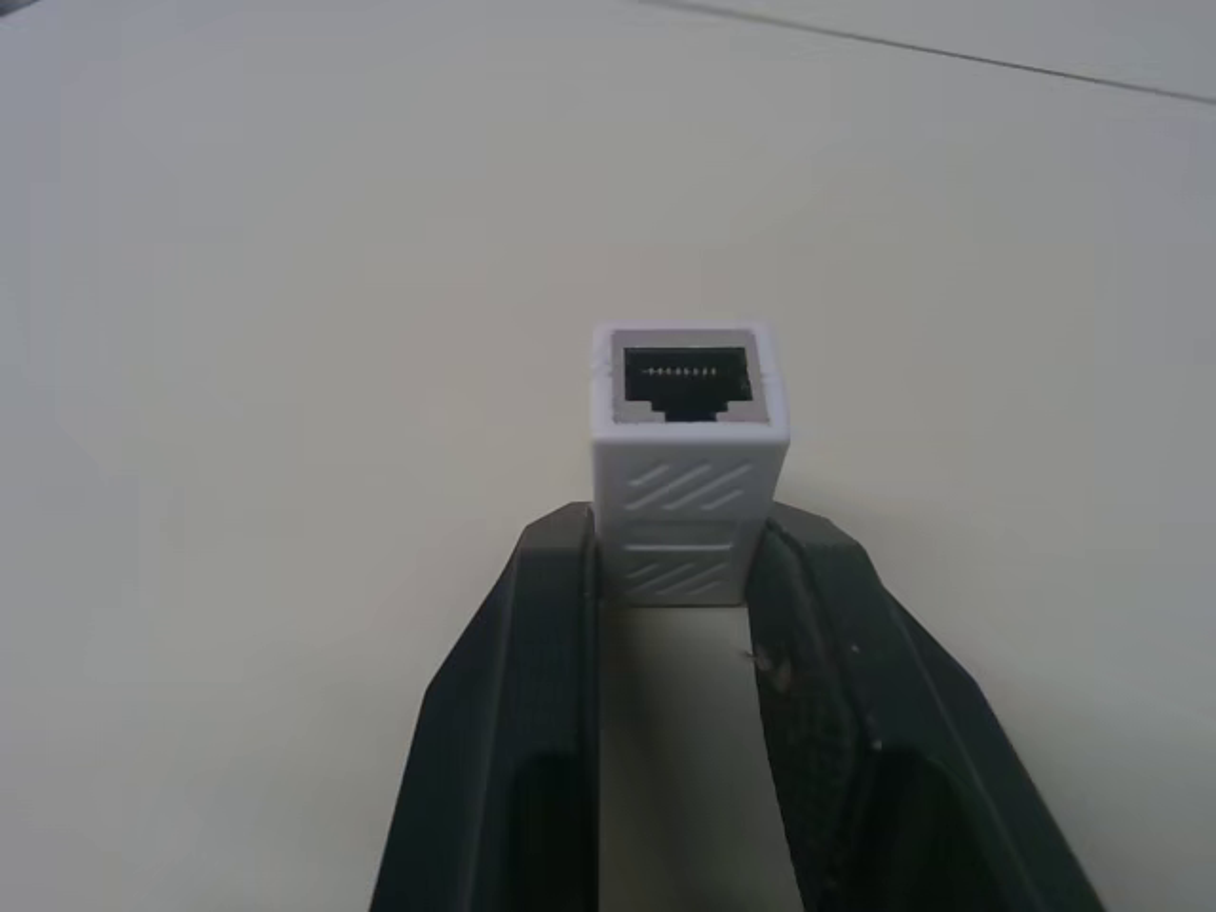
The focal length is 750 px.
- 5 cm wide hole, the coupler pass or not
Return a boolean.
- True
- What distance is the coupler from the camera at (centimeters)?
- About 7.7 cm.
